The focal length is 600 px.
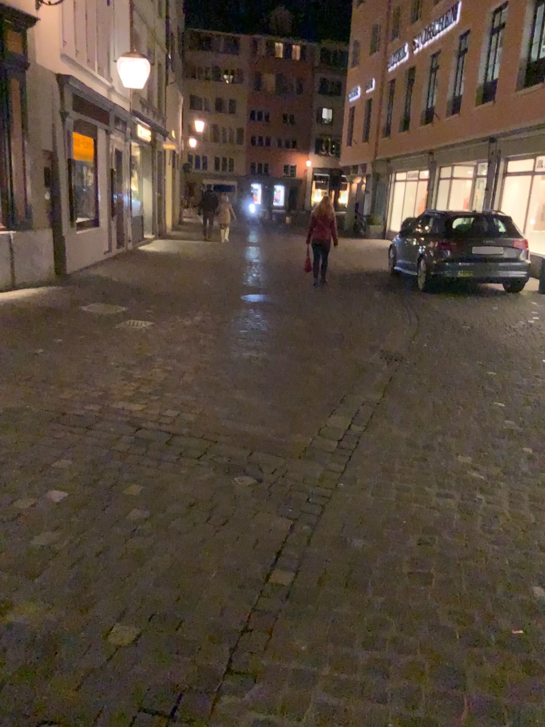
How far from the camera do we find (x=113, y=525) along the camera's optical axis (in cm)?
257

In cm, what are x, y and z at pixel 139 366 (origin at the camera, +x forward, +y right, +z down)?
(489, -107, 9)

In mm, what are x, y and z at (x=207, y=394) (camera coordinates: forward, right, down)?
(4340, -461, 282)

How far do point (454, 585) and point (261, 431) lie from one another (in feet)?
5.60

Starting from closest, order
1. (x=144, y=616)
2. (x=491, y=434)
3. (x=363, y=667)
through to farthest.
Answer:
(x=363, y=667)
(x=144, y=616)
(x=491, y=434)

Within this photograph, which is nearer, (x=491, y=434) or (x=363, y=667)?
(x=363, y=667)

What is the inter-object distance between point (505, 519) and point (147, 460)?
5.91 ft

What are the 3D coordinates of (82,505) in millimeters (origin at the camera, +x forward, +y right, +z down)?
(2705, -847, 672)

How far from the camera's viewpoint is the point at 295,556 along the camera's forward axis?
246cm

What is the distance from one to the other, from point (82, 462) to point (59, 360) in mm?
2015

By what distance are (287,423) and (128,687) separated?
229cm

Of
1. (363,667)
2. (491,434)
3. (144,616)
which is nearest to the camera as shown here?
(363,667)

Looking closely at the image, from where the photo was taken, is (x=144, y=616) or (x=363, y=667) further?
(x=144, y=616)

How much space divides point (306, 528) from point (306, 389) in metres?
2.01

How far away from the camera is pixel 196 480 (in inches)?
120

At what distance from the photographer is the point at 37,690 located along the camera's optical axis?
171 centimetres

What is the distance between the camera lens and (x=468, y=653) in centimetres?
193

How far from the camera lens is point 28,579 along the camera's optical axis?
2178 millimetres

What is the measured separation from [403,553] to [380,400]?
2.06 metres

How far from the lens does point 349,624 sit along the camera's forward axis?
6.76ft

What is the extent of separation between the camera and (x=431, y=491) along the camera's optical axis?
305 centimetres

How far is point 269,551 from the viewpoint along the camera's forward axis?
250 centimetres

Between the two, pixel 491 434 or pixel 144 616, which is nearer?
pixel 144 616
